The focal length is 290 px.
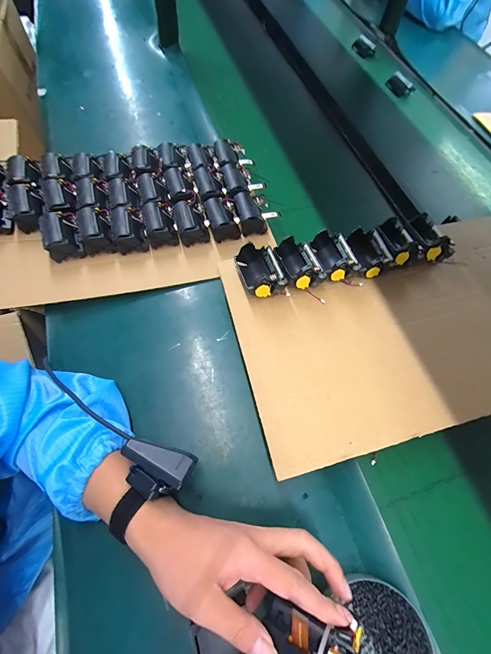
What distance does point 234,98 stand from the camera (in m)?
0.700

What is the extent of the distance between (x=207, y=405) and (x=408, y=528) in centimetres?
28.7

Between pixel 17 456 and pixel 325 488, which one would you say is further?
pixel 325 488

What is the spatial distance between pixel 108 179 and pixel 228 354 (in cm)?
35.7

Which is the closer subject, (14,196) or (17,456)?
(17,456)

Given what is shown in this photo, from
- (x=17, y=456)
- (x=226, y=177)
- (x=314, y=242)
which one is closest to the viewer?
(x=17, y=456)

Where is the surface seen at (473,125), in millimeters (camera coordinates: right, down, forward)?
(572, -505, 739)

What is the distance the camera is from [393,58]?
0.850m

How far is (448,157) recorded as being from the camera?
71.3 cm

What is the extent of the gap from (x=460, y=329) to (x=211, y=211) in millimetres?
410

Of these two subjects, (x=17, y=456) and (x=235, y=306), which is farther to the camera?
(x=235, y=306)

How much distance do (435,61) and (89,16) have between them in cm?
108.1

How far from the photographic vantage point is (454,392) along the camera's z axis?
373 mm

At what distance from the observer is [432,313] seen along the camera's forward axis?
425 millimetres

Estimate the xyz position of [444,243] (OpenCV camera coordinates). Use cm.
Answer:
(29.3, -12.3, 43.3)

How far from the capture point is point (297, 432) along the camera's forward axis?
0.333 metres

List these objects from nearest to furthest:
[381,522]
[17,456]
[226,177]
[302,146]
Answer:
[17,456] < [381,522] < [226,177] < [302,146]

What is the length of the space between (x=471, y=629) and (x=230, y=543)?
1.041 ft

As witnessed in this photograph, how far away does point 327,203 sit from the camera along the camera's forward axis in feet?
1.896

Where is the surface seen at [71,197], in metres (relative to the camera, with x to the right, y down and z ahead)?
(-0.283, -0.211, 0.479)

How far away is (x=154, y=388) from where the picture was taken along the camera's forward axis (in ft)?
1.313

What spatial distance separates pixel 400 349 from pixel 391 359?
0.069ft

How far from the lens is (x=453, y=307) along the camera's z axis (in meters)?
0.432
